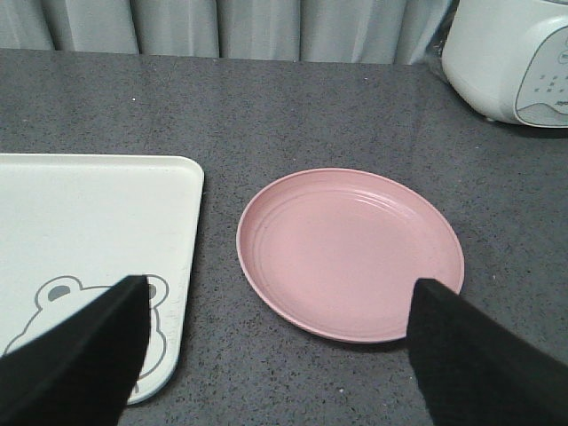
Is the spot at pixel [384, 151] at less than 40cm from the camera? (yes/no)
No

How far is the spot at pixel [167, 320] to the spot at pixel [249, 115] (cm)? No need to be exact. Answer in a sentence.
The straight-line distance between the spot at pixel [167, 320] and the spot at pixel [249, 115] is 32cm.

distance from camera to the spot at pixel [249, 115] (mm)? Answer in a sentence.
The spot at pixel [249, 115] lies at roughly 588mm from the camera.

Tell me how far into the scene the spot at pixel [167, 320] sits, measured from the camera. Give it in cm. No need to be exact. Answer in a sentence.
From the viewpoint of this photo, the spot at pixel [167, 320] is 35cm away.

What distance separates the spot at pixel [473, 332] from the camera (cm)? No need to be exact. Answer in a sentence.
From where the picture was taken, the spot at pixel [473, 332] is about 9cm away.

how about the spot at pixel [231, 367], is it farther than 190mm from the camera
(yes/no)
Yes

